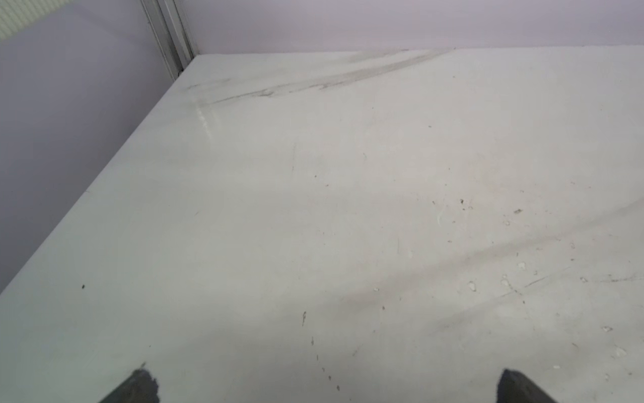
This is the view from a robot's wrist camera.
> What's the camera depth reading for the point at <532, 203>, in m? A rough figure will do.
0.22
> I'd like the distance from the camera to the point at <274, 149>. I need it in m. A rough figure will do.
0.30
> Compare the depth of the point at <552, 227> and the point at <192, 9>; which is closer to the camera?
point at <552, 227>
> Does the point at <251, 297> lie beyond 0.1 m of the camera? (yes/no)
yes
